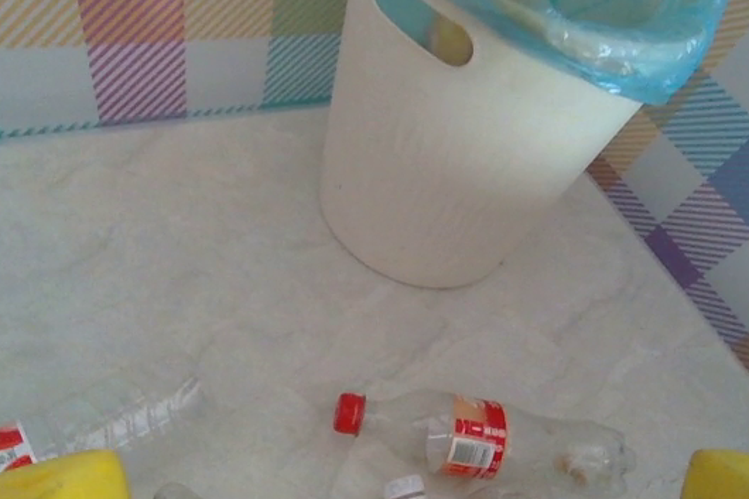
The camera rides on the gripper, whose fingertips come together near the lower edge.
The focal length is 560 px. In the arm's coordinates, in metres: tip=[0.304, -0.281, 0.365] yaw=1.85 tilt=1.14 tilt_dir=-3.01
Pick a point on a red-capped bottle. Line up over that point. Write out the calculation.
Red-capped bottle: at (479, 438)
Going straight down, the gripper lands: below the picture
Gap right in the picture ~ 0.149 m
Gap up in the picture ~ 0.127 m
Picture right, in the arm's axes = (cos(yaw), sin(yaw)) = (cos(1.85), sin(1.85)) = (-0.276, 0.961)
Picture up, in the arm's axes = (-sin(yaw), cos(yaw)) = (-0.961, -0.276)
Move = gap right * picture right + gap up * picture up = 0.149 * (-0.276, 0.961) + 0.127 * (-0.961, -0.276) = (-0.163, 0.108) m
New position = tip + move = (0.304, -0.281) + (-0.163, 0.108) = (0.141, -0.173) m
Distance to move = sqrt((-0.163)**2 + 0.108**2) = 0.196 m
Lined up before the move (within 0.02 m)? 0.196 >= 0.02, so no
